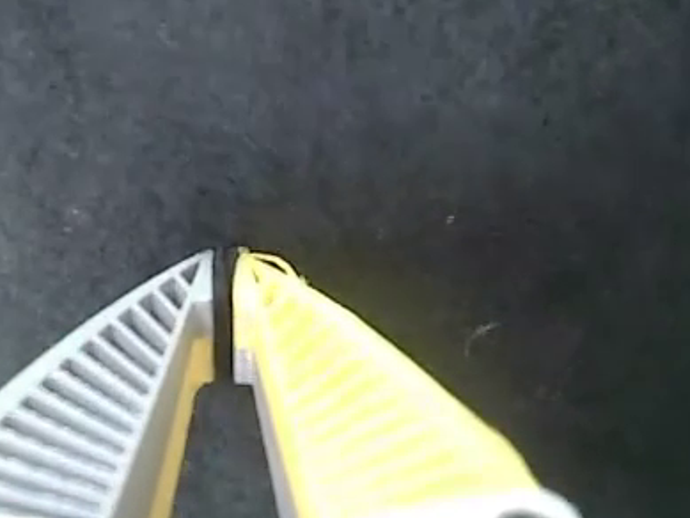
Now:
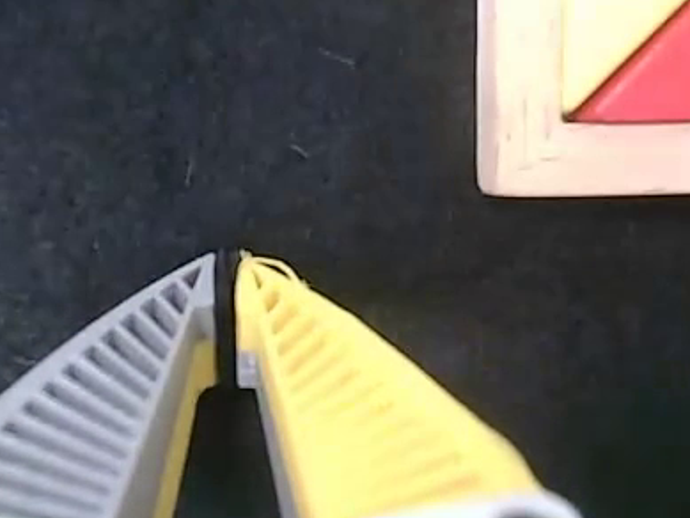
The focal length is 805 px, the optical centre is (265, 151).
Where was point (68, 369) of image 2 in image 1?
on the gripper
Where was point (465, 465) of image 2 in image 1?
on the gripper
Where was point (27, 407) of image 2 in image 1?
on the gripper
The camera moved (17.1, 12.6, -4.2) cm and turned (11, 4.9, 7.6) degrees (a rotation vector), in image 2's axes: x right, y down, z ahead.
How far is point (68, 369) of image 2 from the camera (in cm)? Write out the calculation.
In image 1: it moves with the camera, so can't triangulate
Estimated depth ≈ 10.2 cm
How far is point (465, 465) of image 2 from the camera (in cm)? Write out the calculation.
In image 1: it moves with the camera, so can't triangulate
Estimated depth ≈ 8.6 cm
